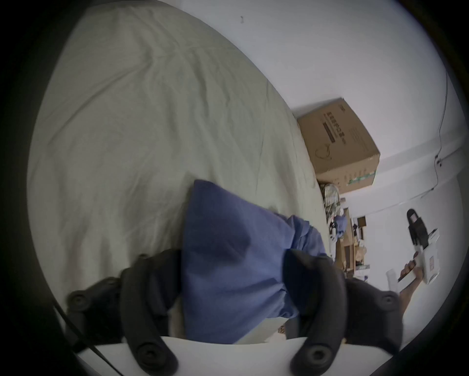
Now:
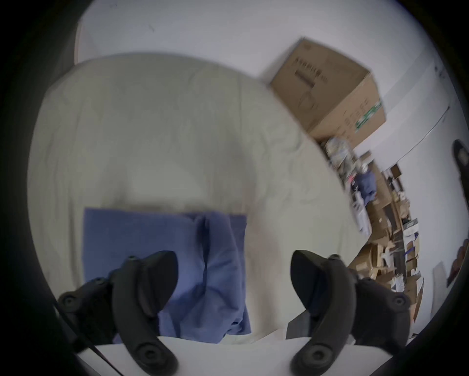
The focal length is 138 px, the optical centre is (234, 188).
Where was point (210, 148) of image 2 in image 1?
[292, 178]
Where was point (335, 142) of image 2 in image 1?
[331, 188]
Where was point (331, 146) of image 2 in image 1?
[327, 190]
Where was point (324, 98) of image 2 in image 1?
[338, 155]
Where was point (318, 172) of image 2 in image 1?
[319, 208]
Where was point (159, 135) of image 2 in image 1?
[274, 155]
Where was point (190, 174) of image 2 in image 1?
[289, 196]
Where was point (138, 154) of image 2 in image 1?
[269, 167]
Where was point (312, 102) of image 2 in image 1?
[327, 154]
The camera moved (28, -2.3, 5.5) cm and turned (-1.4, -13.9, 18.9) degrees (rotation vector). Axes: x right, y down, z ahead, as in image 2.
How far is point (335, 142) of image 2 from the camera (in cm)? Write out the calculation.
Match in image 1: (331, 188)
Lens distortion: too large to triangulate
Depth by eye ≈ 57.9 cm
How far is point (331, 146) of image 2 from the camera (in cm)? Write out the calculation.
Match in image 1: (327, 190)
Lens distortion: too large to triangulate
Depth by eye ≈ 58.2 cm
